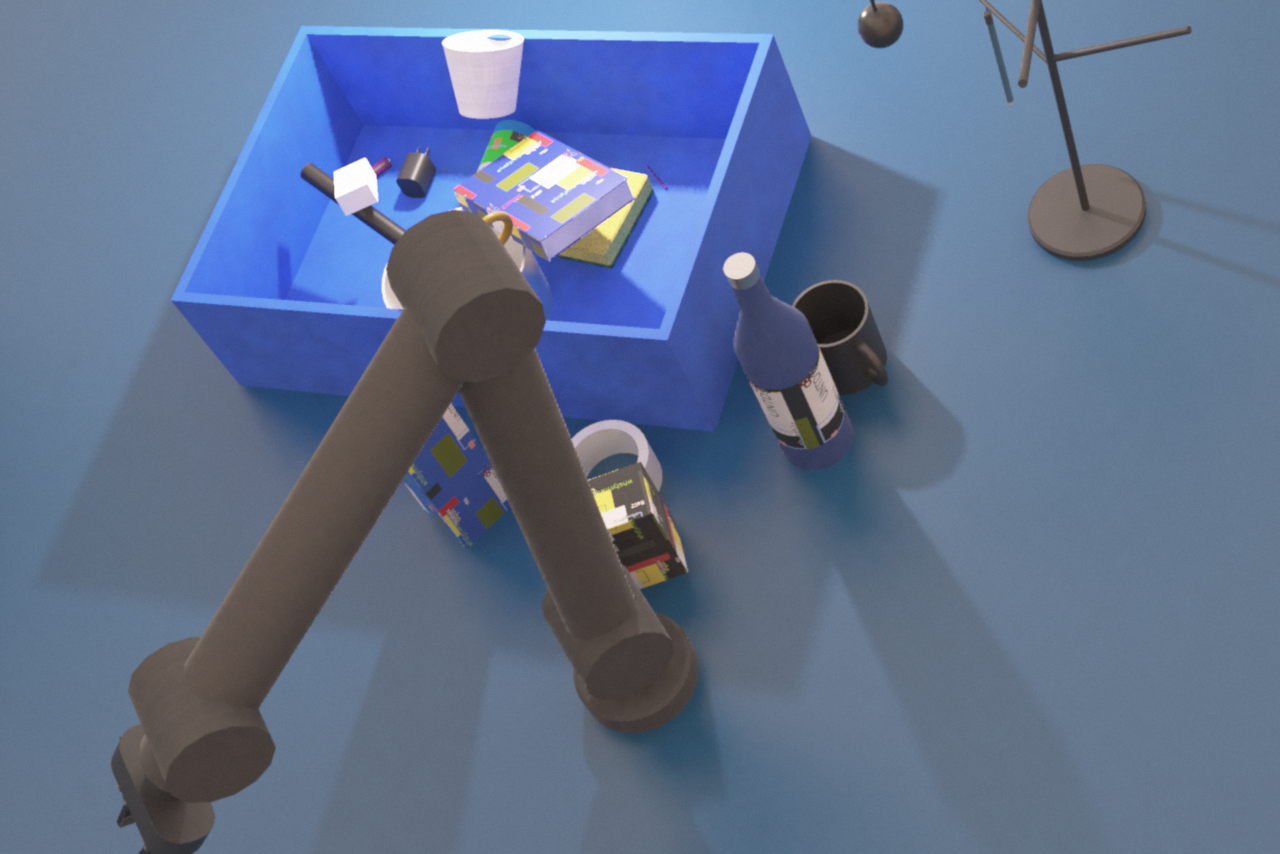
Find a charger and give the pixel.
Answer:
(416, 174)

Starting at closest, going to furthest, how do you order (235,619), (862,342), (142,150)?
(235,619)
(862,342)
(142,150)

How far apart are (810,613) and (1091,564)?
27.5 cm

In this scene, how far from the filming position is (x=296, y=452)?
8.127ft

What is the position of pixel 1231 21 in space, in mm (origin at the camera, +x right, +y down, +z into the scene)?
(645, -442, 2400)

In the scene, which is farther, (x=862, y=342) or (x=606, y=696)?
(x=862, y=342)

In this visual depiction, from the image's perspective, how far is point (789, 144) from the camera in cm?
243.7

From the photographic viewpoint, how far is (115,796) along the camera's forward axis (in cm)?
229.6

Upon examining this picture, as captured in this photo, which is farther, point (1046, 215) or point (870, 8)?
point (1046, 215)

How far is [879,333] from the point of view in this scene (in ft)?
7.464

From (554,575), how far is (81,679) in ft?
2.298

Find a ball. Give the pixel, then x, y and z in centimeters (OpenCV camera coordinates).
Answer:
[880,25], at (22.1, -36.9, 202.1)

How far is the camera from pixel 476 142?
8.704 ft

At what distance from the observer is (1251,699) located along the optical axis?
1971mm

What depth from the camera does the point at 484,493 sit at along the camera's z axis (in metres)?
2.301

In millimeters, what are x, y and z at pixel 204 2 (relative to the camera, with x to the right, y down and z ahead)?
(-586, -572, 2962)

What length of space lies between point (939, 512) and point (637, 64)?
25.21 inches

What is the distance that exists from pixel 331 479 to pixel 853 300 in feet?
2.454

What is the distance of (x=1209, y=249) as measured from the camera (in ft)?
7.371
